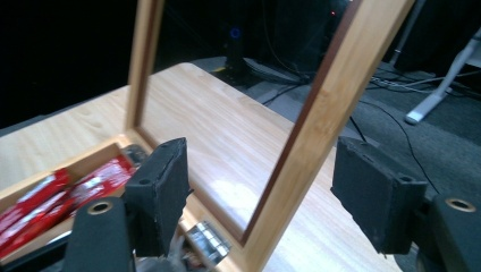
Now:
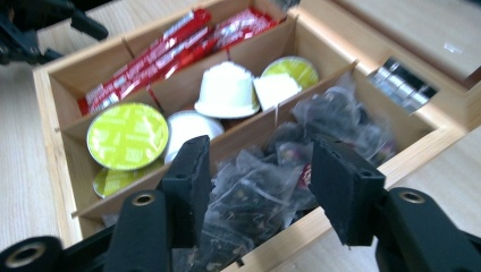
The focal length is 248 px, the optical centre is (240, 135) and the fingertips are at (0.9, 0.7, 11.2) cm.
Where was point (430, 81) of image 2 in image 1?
[225, 238]
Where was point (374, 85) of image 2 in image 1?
[193, 239]
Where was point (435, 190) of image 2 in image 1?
out of view
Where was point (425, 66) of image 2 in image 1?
[221, 227]
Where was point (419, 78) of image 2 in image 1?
[220, 235]
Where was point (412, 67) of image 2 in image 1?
[215, 227]
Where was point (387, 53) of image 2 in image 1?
[200, 213]
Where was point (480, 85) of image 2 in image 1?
[248, 244]
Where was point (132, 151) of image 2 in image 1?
out of view
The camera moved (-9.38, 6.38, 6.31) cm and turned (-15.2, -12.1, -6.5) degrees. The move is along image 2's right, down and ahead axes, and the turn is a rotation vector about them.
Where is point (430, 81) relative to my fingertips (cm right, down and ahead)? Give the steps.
Match in image 1: (225, 238)
Lens distortion: small
With the camera's turn undone = (225, 238) rotated by (15.2, 12.1, 6.5) degrees = (270, 168)
Shift in x = 270 − 430 = -160 px
Pixels from centre = 270 − 240 = 30 px
Depth = (focal length × move right − pixels from centre × move ahead) ÷ shift = (248 × (-9.38) − 30 × 6.31) ÷ (-160) = (-2326.24 − 189.3) ÷ (-160) = -2515.54 ÷ (-160) = 15.7 cm
Right of the camera ≈ 12.2 cm
Down from the camera ≈ -3.5 cm
Offset = (right, down, depth) − fingertips = (12.2, -3.5, 15.7) − (0.9, 0.7, 11.2) = (11.3, -4.2, 4.5) cm
Between the fingers? no
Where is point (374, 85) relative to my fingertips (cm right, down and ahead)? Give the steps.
Match in image 1: (193, 239)
Lens distortion: small
With the camera's turn undone = (193, 239) rotated by (15.2, 12.1, 6.5) degrees = (241, 164)
Shift in x = 241 − 374 = -133 px
Pixels from centre = 241 − 240 = 1 px
Depth = (focal length × move right − pixels from centre × move ahead) ÷ shift = (248 × (-9.38) − 1 × 6.31) ÷ (-133) = (-2326.24 − 6.31) ÷ (-133) = -2332.55 ÷ (-133) = 17.5 cm
Right of the camera ≈ 9.6 cm
Down from the camera ≈ -3.6 cm
Offset = (right, down, depth) − fingertips = (9.6, -3.6, 17.5) − (0.9, 0.7, 11.2) = (8.7, -4.3, 6.3) cm
Between the fingers? no
